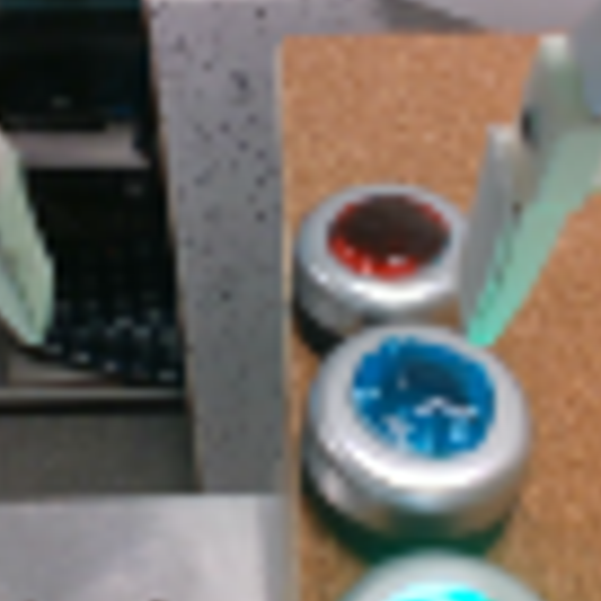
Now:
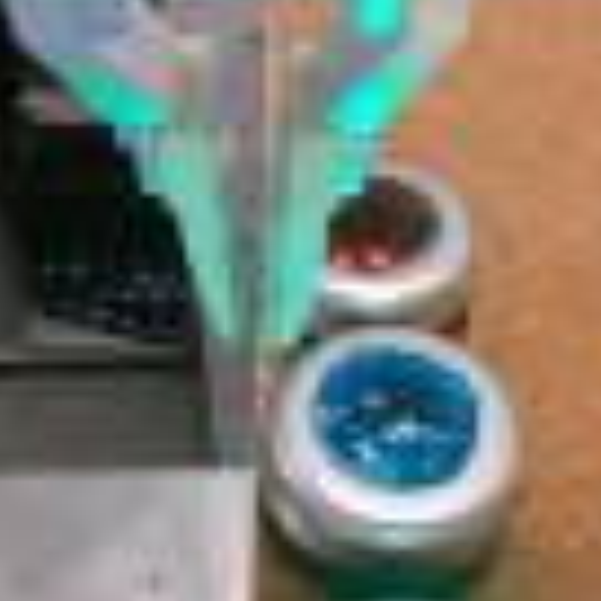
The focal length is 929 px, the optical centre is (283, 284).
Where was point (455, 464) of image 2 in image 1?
[475, 437]
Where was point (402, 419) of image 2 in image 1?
[428, 399]
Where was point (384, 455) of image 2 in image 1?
[414, 428]
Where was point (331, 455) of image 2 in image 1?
[367, 429]
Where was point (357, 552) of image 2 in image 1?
[393, 514]
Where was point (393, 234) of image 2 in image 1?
[408, 243]
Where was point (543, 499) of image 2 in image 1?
[548, 476]
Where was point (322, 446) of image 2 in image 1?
[359, 422]
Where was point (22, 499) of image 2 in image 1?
[24, 525]
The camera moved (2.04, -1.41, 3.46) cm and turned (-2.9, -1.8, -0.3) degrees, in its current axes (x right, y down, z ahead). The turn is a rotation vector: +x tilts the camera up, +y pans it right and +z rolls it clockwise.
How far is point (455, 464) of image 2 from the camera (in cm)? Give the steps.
In image 1: (475, 437)
Lens distortion: small
Without the rotation = (475, 437) rotated by (2.9, 1.8, 0.3) degrees = (503, 391)
Parallax in y = 391 - 464 = -73 px
Pixels from centre = 391 - 284 = 107 px
Depth = (focal length * move down - pixels from centre * move ahead) / parallax = (929 * (-1.41) - 107 * 3.46) / (-73) = (-1309.89 - 370.22) / (-73) = -1680.11 / (-73) = 23.0 cm
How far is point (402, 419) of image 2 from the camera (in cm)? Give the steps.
In image 1: (428, 399)
Lens distortion: small
Without the rotation = (428, 399) rotated by (2.9, 1.8, 0.3) degrees = (457, 353)
Parallax in y = 353 - 419 = -66 px
Pixels from centre = 353 - 284 = 69 px
Depth = (focal length * move down - pixels from centre * move ahead) / parallax = (929 * (-1.41) - 69 * 3.46) / (-66) = (-1309.89 - 238.74) / (-66) = -1548.63 / (-66) = 23.5 cm
